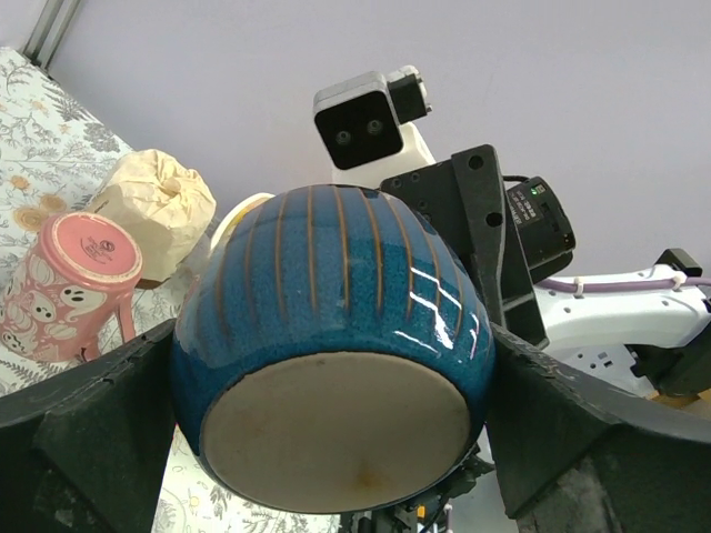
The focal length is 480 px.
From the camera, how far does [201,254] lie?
0.663 meters

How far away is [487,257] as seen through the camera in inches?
8.05

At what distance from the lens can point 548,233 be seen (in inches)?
12.13

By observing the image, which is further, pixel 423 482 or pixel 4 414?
pixel 423 482

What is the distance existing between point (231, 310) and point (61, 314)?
0.349 meters

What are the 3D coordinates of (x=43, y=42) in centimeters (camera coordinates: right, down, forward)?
(-47.4, -34.0, 70.3)

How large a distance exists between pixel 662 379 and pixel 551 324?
0.165m

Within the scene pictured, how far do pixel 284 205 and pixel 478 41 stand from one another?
642 mm

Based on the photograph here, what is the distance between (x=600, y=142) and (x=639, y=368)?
0.376 metres

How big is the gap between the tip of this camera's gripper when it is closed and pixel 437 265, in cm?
4.7

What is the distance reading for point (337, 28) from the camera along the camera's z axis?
2.216ft

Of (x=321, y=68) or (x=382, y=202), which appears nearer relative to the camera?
(x=382, y=202)

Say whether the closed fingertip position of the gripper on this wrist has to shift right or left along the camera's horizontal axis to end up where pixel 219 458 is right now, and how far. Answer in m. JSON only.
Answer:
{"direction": "left", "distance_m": 0.023}

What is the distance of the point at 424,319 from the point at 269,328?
0.033m

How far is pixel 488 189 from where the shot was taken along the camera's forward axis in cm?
22.3

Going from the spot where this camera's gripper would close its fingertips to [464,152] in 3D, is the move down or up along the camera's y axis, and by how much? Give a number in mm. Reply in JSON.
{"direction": "up", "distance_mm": 76}

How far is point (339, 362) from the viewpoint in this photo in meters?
0.098

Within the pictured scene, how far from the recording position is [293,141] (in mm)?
759

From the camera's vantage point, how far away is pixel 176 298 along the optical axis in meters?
0.580

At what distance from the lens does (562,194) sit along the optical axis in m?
0.748

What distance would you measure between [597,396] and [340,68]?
69.0 centimetres

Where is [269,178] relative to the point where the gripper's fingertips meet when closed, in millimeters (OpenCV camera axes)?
(-136, -167, 643)

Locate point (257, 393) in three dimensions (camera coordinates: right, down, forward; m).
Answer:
(-0.021, 0.027, 0.099)

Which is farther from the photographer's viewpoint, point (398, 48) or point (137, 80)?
point (137, 80)

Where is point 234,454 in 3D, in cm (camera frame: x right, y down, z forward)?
(-2.8, 4.3, 10.8)

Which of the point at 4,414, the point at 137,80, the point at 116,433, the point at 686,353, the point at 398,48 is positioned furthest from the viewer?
the point at 137,80

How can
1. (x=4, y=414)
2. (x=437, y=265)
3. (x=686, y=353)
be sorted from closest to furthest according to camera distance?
(x=4, y=414), (x=437, y=265), (x=686, y=353)
